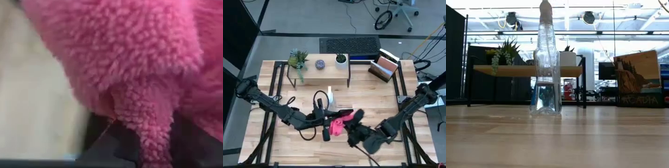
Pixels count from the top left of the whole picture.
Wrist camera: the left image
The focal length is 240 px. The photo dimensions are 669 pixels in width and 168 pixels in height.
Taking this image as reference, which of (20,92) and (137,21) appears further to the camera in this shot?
(20,92)

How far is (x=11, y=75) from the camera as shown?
439 mm

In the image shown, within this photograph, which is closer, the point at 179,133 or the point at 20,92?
the point at 179,133

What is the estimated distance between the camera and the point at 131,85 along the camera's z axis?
0.081 m

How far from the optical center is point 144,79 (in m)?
0.081

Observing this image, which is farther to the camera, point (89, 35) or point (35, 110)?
point (35, 110)

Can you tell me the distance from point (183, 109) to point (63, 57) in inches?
1.92

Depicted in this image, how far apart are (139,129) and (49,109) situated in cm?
42.5

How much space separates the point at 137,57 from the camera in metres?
0.077

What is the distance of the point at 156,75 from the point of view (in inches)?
3.15

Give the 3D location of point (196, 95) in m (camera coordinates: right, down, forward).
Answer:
(0.032, 0.004, 0.088)

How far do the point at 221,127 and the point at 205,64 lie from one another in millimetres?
28

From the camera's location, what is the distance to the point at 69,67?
87mm

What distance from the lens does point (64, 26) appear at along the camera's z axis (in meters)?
0.081

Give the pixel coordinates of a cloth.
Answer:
(166,39)

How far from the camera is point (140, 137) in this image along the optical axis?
0.073 m

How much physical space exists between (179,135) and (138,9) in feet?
0.138

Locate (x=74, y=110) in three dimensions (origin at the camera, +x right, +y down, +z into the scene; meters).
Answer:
(-0.082, 0.058, 0.536)
